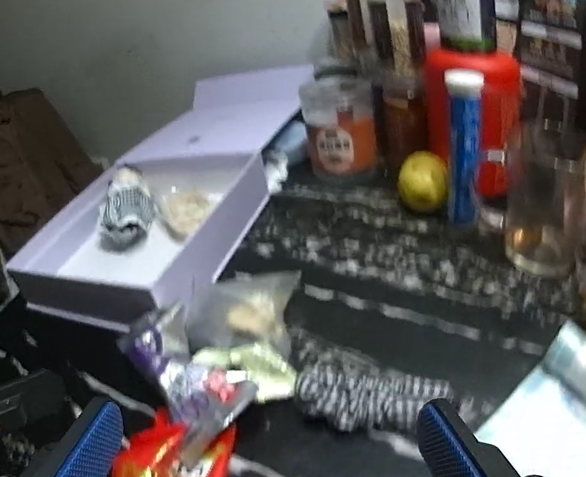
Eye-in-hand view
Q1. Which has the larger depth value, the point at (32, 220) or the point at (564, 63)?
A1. The point at (32, 220)

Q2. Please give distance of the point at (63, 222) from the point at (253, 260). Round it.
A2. 25 centimetres

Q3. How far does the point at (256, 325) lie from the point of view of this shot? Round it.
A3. 30 centimetres

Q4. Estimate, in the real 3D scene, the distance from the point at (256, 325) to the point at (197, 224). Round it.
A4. 16 centimetres

